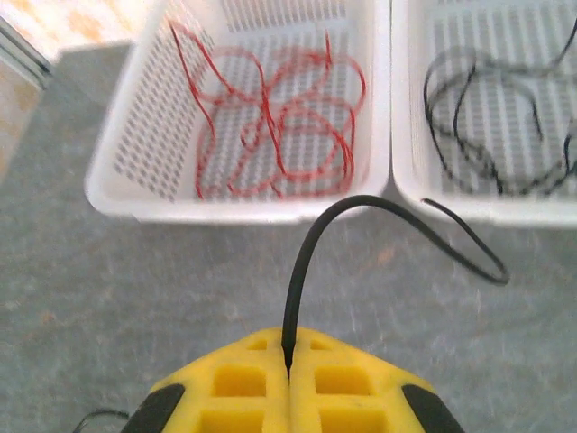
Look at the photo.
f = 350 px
Q: Which one's nearer, pixel (8, 309) or pixel (429, 247)? Use a full sentence.
A: Looking at pixel (8, 309) and pixel (429, 247), the camera sits closer to pixel (429, 247).
Q: Which one's nearer, pixel (297, 154) or pixel (376, 93)? Use a full sentence.
A: Looking at pixel (297, 154) and pixel (376, 93), the camera sits closer to pixel (376, 93).
Q: Which one's nearer, pixel (28, 169) or pixel (168, 211)? Use a full sentence.
A: Looking at pixel (28, 169) and pixel (168, 211), the camera sits closer to pixel (168, 211).
Q: What's the depth of pixel (542, 314) in this frame? Use a full sentence.
A: The distance from the camera to pixel (542, 314) comes out to 11.2 in.
Q: How far is pixel (8, 309) from pixel (542, 314)? Use a full sentence.
A: The 3D distance between pixel (8, 309) and pixel (542, 314) comes to 21.9 in.
